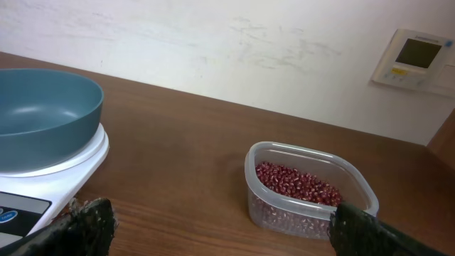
(1) Determine the axial distance between the fingertips and the scale at (x=37, y=191). Give it in centimeters.
Solution: 12.5cm
(2) How big is the sideways gap from the hand to the scale at (x=37, y=191), and which way, in centimeters?
Solution: left 20.6cm
